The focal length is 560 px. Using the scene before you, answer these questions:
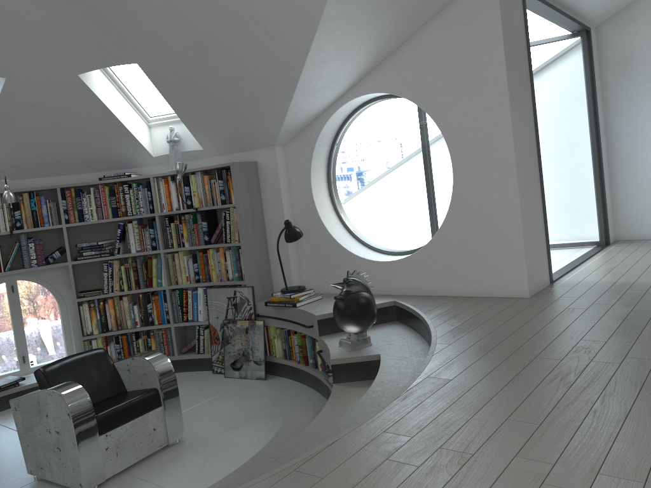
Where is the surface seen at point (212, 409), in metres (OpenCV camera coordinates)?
(-0.93, 1.51, 4.65)

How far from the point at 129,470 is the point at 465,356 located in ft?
7.70

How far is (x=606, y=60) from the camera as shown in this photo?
6.41 meters

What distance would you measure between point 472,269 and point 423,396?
2107 mm

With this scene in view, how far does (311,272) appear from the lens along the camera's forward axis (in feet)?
18.1

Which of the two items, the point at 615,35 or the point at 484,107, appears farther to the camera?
the point at 615,35

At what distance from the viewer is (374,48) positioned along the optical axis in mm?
4464

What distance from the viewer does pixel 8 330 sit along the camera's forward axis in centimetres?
2811

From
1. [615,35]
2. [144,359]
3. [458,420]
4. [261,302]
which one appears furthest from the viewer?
[615,35]

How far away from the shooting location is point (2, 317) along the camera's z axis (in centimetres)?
2796

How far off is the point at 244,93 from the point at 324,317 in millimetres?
1982

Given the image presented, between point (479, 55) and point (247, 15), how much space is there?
5.71ft

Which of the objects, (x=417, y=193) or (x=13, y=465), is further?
(x=417, y=193)

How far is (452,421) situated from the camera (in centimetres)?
226

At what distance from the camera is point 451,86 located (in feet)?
14.4

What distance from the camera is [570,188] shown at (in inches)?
1046

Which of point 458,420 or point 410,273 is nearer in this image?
point 458,420

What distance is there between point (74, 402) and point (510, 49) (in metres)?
3.87

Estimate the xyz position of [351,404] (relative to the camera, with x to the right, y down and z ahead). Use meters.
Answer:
(0.16, 1.10, 3.48)

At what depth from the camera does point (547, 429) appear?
2093mm

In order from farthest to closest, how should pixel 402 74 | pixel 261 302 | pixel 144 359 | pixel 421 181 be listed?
pixel 421 181
pixel 261 302
pixel 402 74
pixel 144 359

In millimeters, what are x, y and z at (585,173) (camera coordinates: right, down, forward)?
(12137, -2523, 26337)

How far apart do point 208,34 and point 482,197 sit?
2399 millimetres
